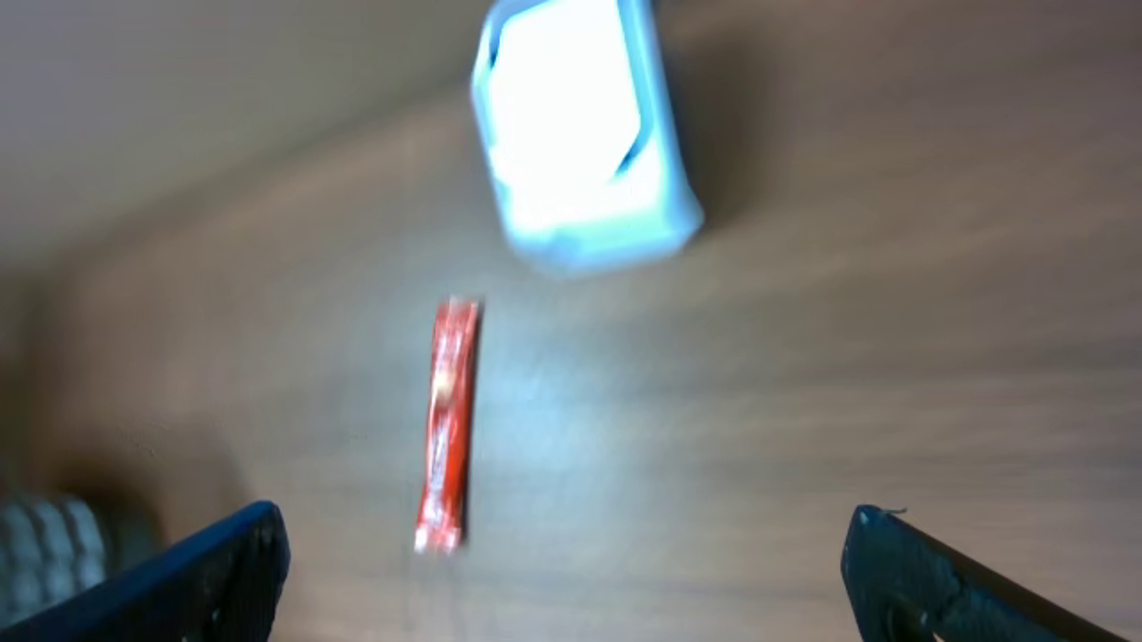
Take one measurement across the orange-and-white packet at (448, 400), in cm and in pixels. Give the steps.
Actual size ~ 16.6 cm
Opposite edges: (438, 549), (456, 299)
Apparent size = sqrt((456 - 438)**2 + (549 - 299)**2) = 251 px
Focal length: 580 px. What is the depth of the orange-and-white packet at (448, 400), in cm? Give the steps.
Depth = focal length * actual size / apparent size = 580 * 16.6 / 251 = 38.4 cm
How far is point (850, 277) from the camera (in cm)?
28.4
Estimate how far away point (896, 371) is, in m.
0.27
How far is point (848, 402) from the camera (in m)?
0.28
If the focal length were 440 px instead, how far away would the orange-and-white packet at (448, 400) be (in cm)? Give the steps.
Depth = focal length * actual size / apparent size = 440 * 16.6 / 251 = 29.1 cm
